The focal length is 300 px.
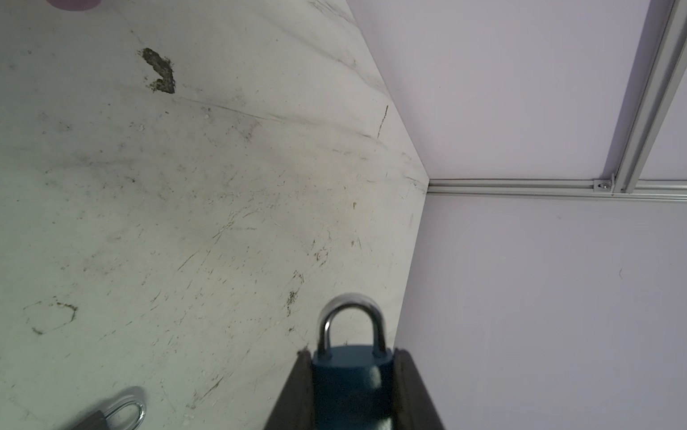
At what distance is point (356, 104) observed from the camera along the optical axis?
1.509 ft

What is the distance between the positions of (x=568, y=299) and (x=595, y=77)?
0.376 m

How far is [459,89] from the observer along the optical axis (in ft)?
1.708

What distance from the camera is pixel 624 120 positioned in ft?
1.542

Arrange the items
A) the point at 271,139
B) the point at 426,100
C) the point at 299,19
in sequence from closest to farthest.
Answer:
1. the point at 271,139
2. the point at 299,19
3. the point at 426,100

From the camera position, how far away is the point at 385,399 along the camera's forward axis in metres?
0.078

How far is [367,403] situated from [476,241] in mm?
697

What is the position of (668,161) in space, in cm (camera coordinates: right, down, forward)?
(56.5, -8.8, 49.7)

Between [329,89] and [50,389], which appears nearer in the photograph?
[50,389]

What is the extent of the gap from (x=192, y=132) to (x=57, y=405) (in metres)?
0.193

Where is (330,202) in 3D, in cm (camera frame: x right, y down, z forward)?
(-1.8, -1.8, 42.3)

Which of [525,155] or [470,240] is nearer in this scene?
[525,155]

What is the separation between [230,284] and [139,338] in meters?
0.080

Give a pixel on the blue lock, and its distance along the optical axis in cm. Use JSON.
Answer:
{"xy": [347, 394], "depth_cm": 7.7}

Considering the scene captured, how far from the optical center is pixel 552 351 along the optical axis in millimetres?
553

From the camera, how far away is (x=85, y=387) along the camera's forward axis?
0.214 meters

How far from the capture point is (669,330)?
485 millimetres

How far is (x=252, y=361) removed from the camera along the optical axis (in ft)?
1.082
